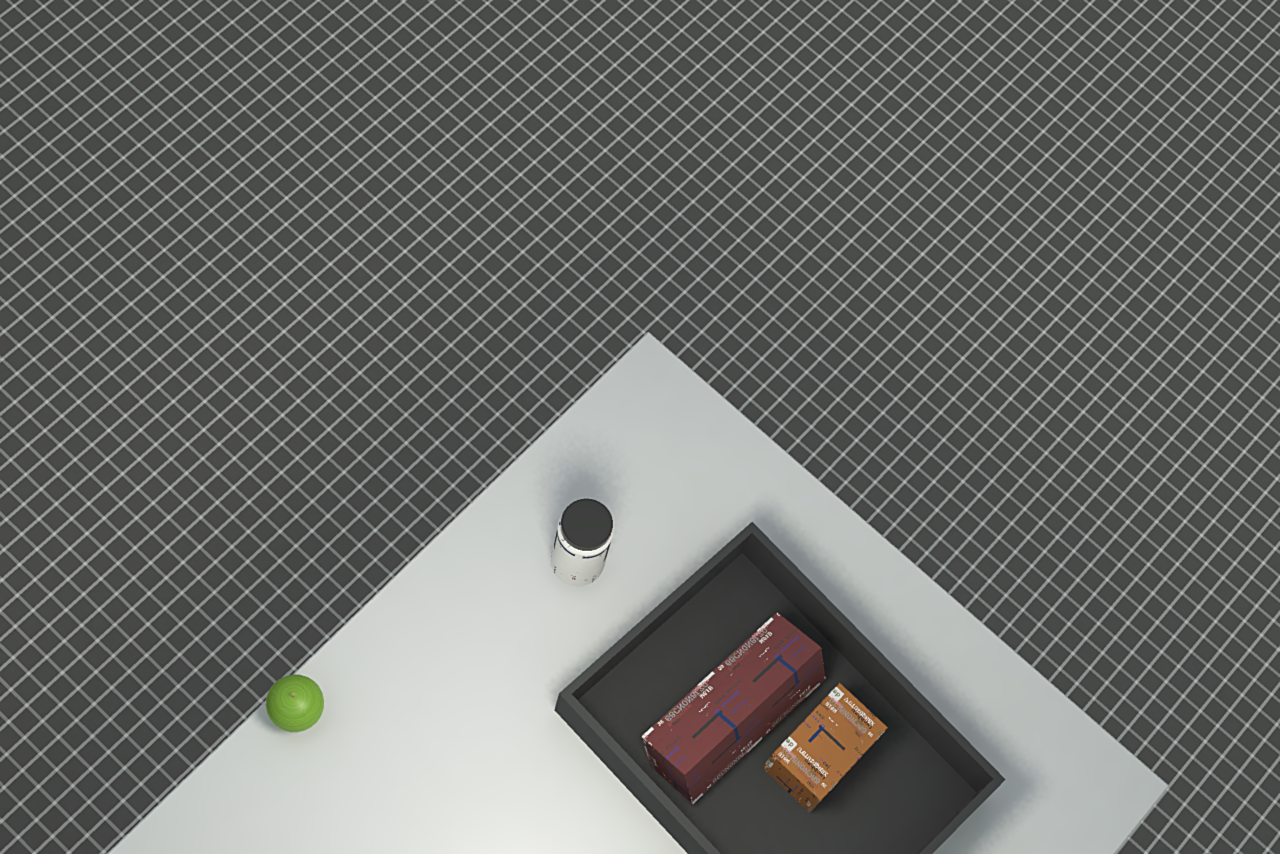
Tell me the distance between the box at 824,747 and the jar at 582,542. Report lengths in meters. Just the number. 0.35
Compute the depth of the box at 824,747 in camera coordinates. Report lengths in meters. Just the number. 2.20
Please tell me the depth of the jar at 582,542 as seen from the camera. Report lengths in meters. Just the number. 2.19
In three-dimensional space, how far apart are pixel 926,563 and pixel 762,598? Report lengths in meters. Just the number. 0.90
